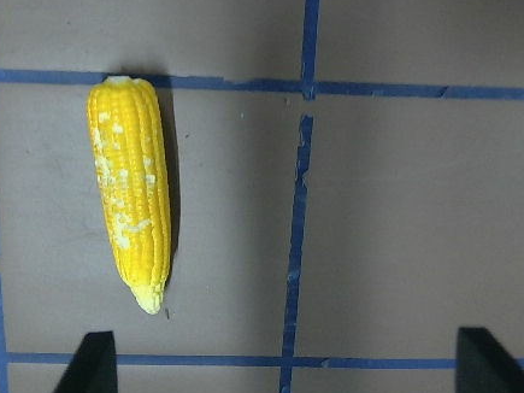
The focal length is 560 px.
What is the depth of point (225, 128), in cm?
42.5
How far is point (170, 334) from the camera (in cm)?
47.1
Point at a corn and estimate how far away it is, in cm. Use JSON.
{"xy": [123, 110], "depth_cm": 36.9}
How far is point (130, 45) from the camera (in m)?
0.406
